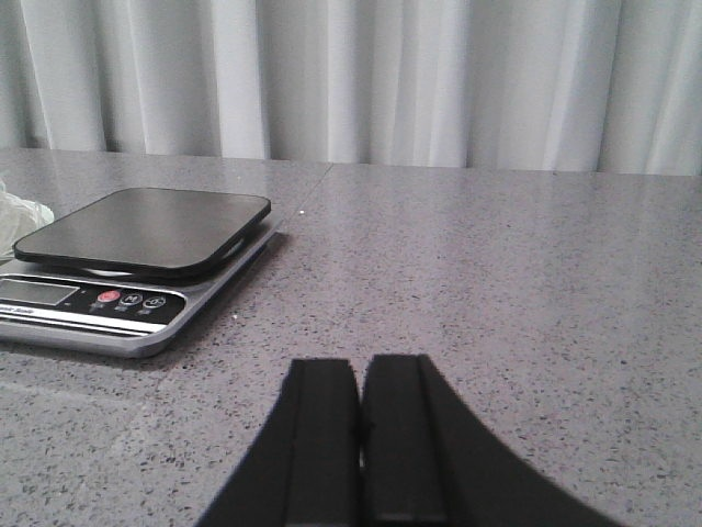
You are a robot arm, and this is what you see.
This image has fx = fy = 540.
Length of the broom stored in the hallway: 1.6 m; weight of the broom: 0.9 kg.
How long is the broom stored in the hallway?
1.6 m
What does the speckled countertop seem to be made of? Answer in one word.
Granite
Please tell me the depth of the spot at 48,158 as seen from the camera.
72.7 cm.
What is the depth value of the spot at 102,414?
26.0 cm.
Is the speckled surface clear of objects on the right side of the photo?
Yes, it's clear.
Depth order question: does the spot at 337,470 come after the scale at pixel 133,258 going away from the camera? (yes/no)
No.
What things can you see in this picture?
A flat device with a dark top plate and buttons, something white and crumpled at the left edge, a speckled countertop, a pale pleated backdrop and dark gripper fingers.
